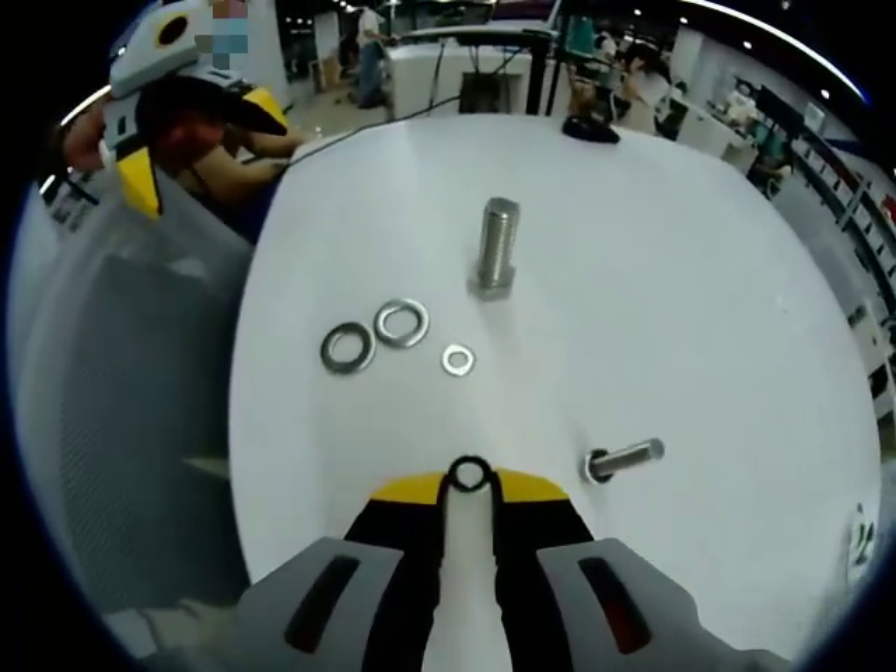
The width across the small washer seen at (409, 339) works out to 4 centimeters.
